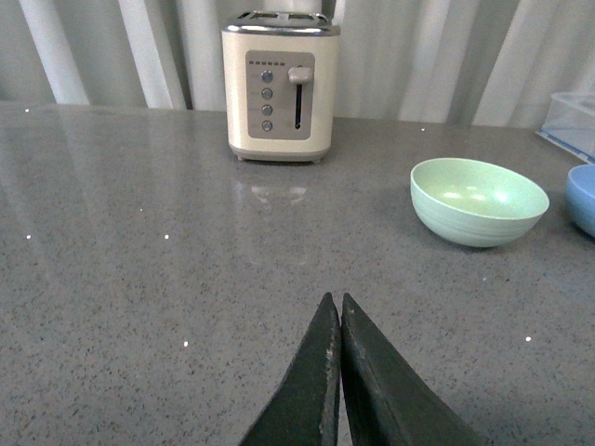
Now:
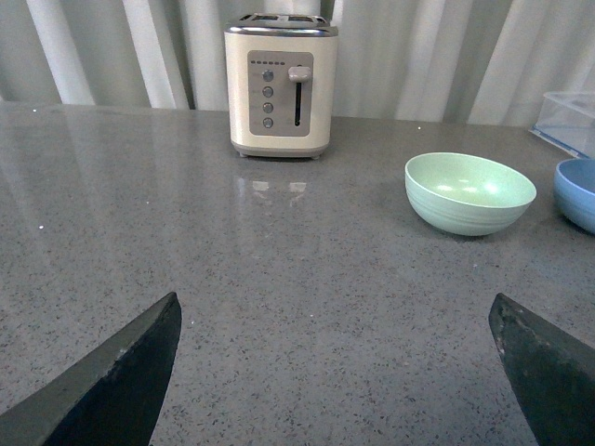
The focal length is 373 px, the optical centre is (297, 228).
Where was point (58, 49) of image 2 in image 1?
[50, 47]
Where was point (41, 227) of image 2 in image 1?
[28, 237]
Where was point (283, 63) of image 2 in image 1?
[282, 64]
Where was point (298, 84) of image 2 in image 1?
[299, 85]
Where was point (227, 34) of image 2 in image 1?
[224, 33]
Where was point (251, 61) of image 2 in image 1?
[249, 62]
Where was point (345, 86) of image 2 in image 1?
[347, 86]
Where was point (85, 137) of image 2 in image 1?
[78, 138]
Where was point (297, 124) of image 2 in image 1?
[297, 127]
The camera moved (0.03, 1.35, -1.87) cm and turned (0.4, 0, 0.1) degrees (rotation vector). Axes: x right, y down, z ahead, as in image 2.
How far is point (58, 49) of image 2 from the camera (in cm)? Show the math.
In image 1: (50, 47)
Lens distortion: small
With the camera's turn undone = (50, 47) rotated by (-0.4, 0, -0.1) degrees = (51, 51)
Disparity in x = 51 - 58 = -7 px, too small to triangulate
Estimated depth ≈ 70.8 cm
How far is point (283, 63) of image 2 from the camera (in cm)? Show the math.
In image 1: (282, 64)
Lens distortion: small
With the camera's turn undone = (282, 64) rotated by (-0.4, 0, -0.1) degrees = (282, 67)
Disparity in y = 67 - 63 = 4 px, too small to triangulate
Estimated depth ≈ 48.4 cm
